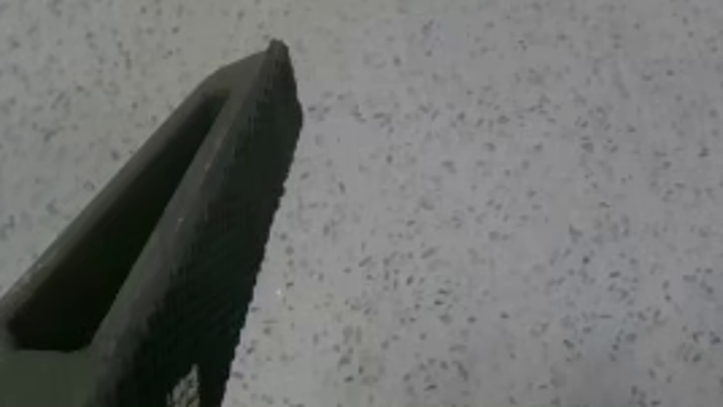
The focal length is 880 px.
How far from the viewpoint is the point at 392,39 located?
367 millimetres

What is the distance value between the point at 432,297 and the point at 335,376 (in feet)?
0.13

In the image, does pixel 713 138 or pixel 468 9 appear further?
pixel 468 9

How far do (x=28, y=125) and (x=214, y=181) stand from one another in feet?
0.94

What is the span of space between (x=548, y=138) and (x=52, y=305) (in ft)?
0.83

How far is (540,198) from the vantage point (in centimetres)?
30.9

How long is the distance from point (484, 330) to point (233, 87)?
0.601ft

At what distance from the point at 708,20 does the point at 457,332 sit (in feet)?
0.59

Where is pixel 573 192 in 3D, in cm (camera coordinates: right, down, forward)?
(7.6, -0.4, 30.8)

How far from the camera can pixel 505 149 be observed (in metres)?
0.32

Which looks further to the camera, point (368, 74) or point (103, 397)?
point (368, 74)

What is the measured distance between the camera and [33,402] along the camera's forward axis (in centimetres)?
8.0

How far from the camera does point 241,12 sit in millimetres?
390

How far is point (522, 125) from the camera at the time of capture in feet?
1.08

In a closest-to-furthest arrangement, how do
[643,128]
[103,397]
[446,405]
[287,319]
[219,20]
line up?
[103,397]
[446,405]
[287,319]
[643,128]
[219,20]

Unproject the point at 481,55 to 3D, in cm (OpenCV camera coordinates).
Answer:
(4.9, -6.1, 35.5)

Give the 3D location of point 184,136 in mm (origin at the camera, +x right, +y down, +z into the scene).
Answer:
(-20, -8, 110)

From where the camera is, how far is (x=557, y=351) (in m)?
0.27

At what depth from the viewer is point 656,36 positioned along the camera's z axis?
349mm

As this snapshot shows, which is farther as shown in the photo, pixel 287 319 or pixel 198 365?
pixel 287 319

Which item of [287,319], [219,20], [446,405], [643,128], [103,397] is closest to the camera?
[103,397]

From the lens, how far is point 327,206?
0.32m

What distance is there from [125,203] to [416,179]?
0.743 ft
